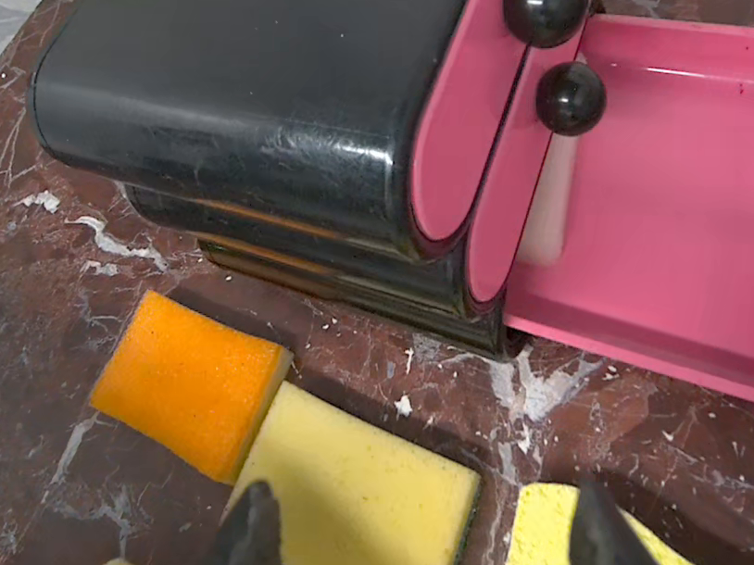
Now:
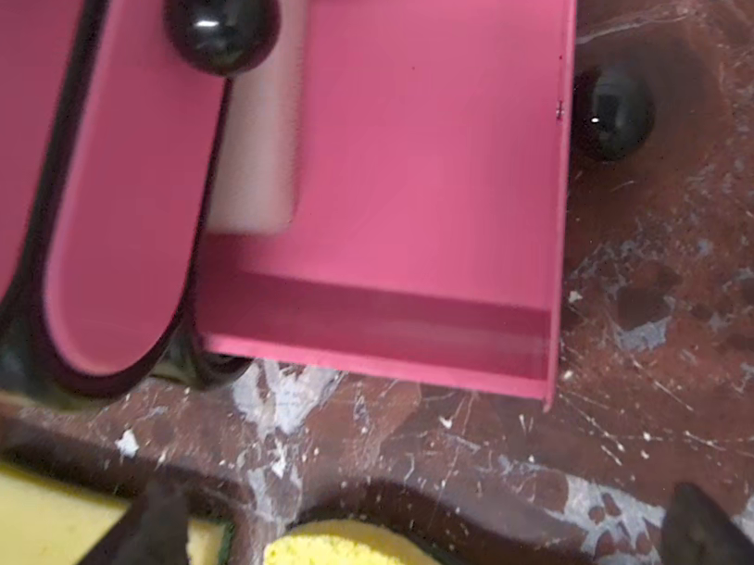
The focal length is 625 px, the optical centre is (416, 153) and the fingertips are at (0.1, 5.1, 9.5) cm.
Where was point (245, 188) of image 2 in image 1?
[541, 222]
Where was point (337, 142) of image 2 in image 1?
[597, 211]
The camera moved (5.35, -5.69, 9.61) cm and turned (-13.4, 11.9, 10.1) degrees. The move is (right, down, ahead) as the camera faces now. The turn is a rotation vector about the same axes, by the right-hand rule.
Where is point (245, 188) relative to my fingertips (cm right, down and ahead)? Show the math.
In image 1: (541, 222)
Lens distortion: small
Without the rotation = (541, 222) rotated by (13.4, -11.9, -10.1) degrees = (407, 64)
Shift in x = 407 - 245 = 162 px
Pixels from centre = 407 - 416 = -9 px
Depth = (focal length * move right - pixels from centre * move ahead) / shift = (625 * 5.35 - (-9) * 9.61) / 162 = (3343.75 - (-86.49)) / 162 = 3430.24 / 162 = 21.2 cm
Right of the camera = (x - centre x) * depth / focal length = (245 - 416) * 21.2 / 625 = -5.8 cm
Down from the camera = (y - centre y) * depth / focal length = (188 - 153) * 21.2 / 625 = 1.2 cm
Offset = (right, down, depth) - fingertips = (-5.8, 1.2, 21.2) - (0.1, 5.1, 9.5) = (-5.9, -3.9, 11.7) cm
Between the fingers? no
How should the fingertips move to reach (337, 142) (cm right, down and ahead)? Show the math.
In image 1: (597, 211)
Lens distortion: small
Without the rotation = (597, 211) rotated by (13.4, -11.9, -10.1) degrees = (458, 44)
Shift in x = 458 - 337 = 121 px
Pixels from centre = 458 - 416 = 42 px
Depth = (focal length * move right - pixels from centre * move ahead) / shift = (625 * 5.35 - 42 * 9.61) / 121 = (3343.75 - 403.62) / 121 = 2940.13 / 121 = 24.3 cm
Right of the camera = (x - centre x) * depth / focal length = (337 - 416) * 24.3 / 625 = -3.1 cm
Down from the camera = (y - centre y) * depth / focal length = (142 - 153) * 24.3 / 625 = -0.4 cm
Offset = (right, down, depth) - fingertips = (-3.1, -0.4, 24.3) - (0.1, 5.1, 9.5) = (-3.2, -5.5, 14.8) cm
Between the fingers? no
